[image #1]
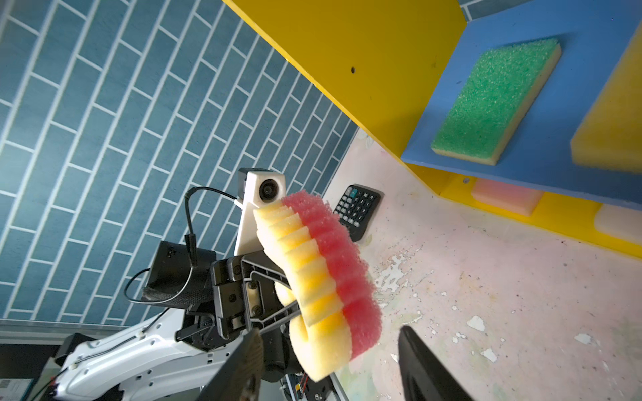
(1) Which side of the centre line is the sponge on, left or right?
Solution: Right.
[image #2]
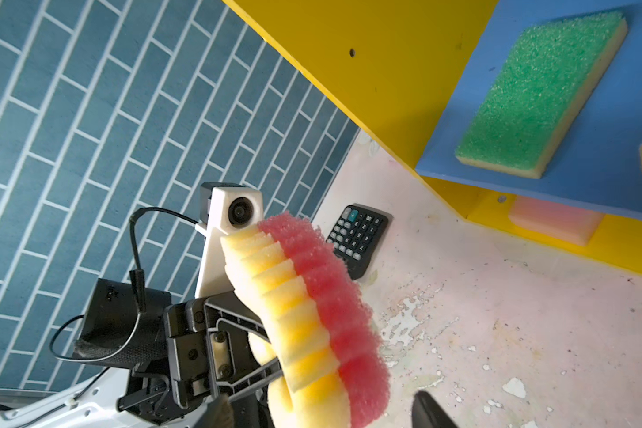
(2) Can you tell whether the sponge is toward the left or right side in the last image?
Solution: Right.
